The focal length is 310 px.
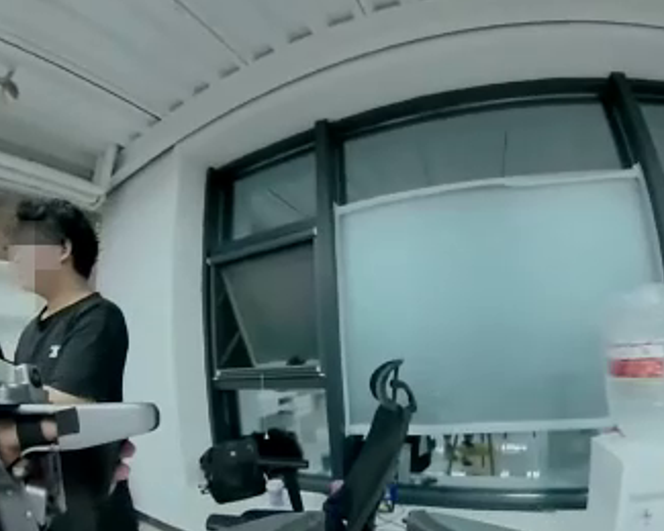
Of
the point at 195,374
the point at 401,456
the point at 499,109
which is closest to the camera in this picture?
the point at 401,456

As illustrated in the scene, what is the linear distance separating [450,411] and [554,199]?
115.2 cm

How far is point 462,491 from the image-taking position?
45.86 inches

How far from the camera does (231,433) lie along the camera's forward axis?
185.9 centimetres

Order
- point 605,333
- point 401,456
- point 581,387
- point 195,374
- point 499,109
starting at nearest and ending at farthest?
point 605,333, point 581,387, point 401,456, point 499,109, point 195,374

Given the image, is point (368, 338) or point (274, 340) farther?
point (274, 340)

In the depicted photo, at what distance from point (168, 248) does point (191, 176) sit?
1.816 feet

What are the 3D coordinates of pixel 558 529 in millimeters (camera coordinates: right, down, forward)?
(934, 1018, 743)

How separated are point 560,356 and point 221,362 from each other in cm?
196.4

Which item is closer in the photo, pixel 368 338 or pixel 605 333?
pixel 605 333

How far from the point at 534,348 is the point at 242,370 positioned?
1613 millimetres

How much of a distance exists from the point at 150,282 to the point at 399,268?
1.57 m

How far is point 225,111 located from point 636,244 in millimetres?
2281

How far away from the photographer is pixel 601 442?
2.122 ft

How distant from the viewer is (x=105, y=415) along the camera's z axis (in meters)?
0.17

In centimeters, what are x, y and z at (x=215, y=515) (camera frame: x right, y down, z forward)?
(-35.4, 66.7, 65.6)

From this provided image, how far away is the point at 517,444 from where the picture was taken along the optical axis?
3.813ft

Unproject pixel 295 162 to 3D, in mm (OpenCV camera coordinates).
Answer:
(-247, -693, 2141)

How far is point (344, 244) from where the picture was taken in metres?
1.74

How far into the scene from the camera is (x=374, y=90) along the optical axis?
1682 mm

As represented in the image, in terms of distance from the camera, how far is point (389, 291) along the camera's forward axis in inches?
61.51

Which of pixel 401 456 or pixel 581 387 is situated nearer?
pixel 581 387

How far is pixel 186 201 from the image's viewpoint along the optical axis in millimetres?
2086
